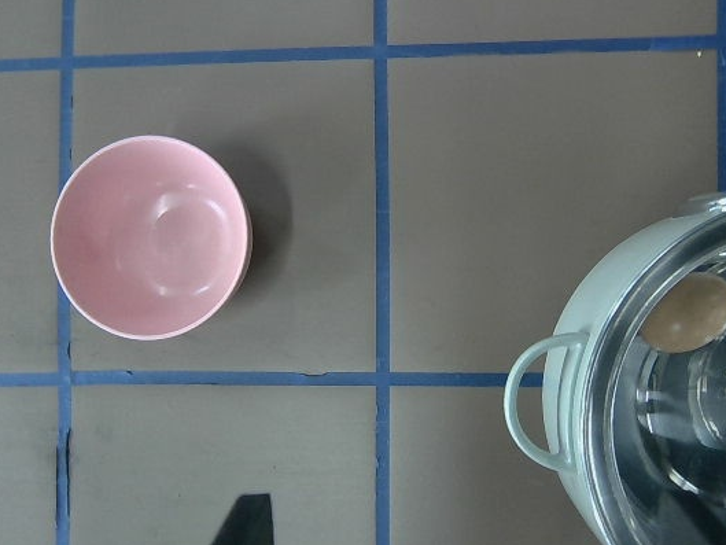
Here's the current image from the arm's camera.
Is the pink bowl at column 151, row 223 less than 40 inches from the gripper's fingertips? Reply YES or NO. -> YES.
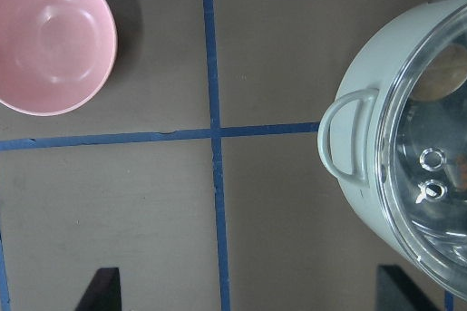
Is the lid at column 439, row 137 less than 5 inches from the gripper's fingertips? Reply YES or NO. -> NO.
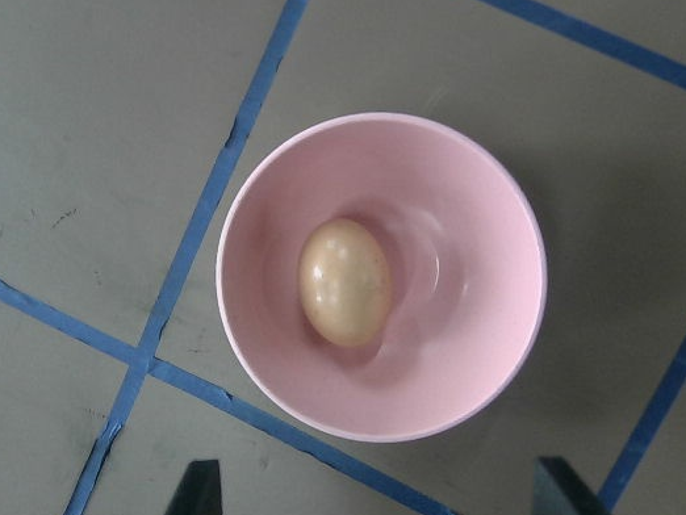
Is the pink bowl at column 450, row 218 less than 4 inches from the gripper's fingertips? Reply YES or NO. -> NO.
